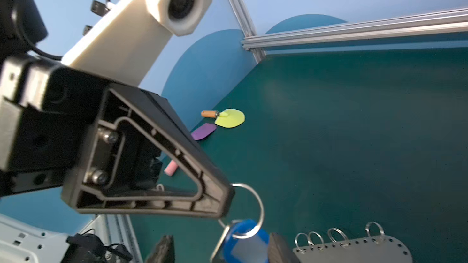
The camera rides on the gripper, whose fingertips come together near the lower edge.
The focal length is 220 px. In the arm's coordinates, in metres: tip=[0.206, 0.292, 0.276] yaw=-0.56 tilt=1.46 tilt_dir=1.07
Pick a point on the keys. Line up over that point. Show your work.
Keys: pixel (248, 254)
Spot straight below the gripper: (218, 246)
Gap right in the image ≈ 0.009 m
Gap up in the image ≈ -0.001 m
Image right, in the arm's axes = (cos(yaw), sin(yaw)) = (cos(-0.56), sin(-0.56)) = (0.847, -0.531)
Image up, in the arm's axes = (-sin(yaw), cos(yaw)) = (0.531, 0.847)
Move = gap right * image right + gap up * image up = 0.009 * (0.847, -0.531) + (-0.001) * (0.531, 0.847) = (0.007, -0.006) m
Goal = tip + move = (0.206, 0.292) + (0.007, -0.006) = (0.213, 0.286) m
Distance to move = sqrt(0.007^2 + (-0.006)^2) = 0.009 m
Already lined up (within 0.02 m)? 0.009 < 0.02, so yes
